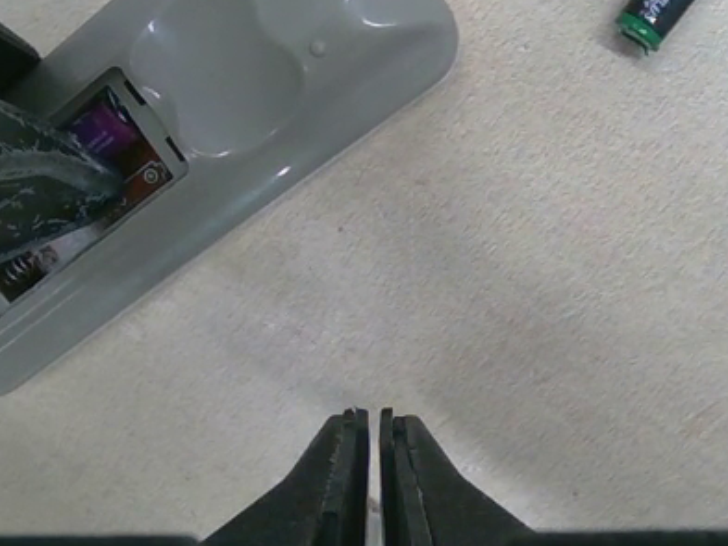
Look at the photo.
[INFO] estimated depth of the surface at (123, 332): 18.5 cm.
[INFO] the surface at (714, 446) behind the surface at (323, 84) (depth): 2.5 cm.
[INFO] range to the surface at (291, 319): 17.8 cm.
[INFO] camera-to-surface at (597, 250) distance: 16.5 cm.
[INFO] direct distance the surface at (323, 84)–the surface at (291, 319): 5.6 cm.
[INFO] the surface at (602, 182) camera distance: 16.2 cm.
